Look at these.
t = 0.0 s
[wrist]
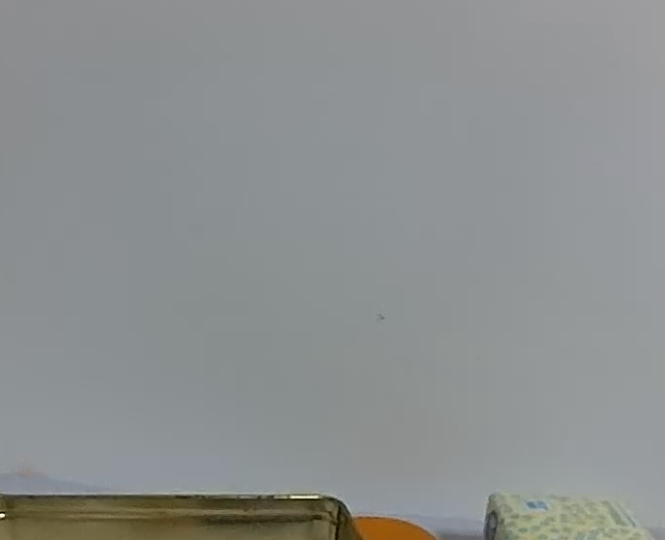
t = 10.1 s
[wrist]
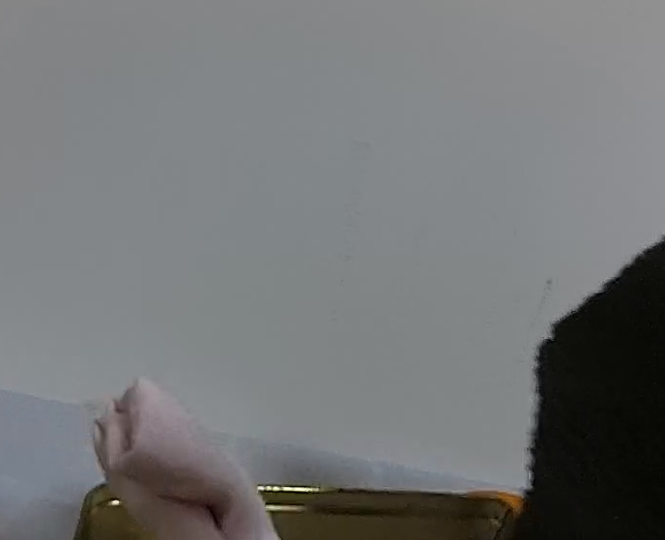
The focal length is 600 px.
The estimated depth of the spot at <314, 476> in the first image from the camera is 0.380 metres.
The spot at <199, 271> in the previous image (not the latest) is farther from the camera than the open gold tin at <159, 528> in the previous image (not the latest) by 0.100 metres.
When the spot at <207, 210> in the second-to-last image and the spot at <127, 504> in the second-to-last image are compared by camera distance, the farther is the spot at <207, 210> in the second-to-last image.
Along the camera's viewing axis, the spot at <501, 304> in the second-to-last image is 0.369 metres out.
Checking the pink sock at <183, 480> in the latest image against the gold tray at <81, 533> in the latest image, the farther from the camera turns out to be the gold tray.
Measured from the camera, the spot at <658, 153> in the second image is 0.289 metres away.
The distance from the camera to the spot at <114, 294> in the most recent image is 0.329 metres.
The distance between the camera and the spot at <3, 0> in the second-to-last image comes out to 0.353 metres.
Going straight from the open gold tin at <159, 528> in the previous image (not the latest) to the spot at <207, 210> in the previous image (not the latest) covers 0.196 metres.
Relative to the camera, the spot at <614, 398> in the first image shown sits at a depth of 0.372 metres.
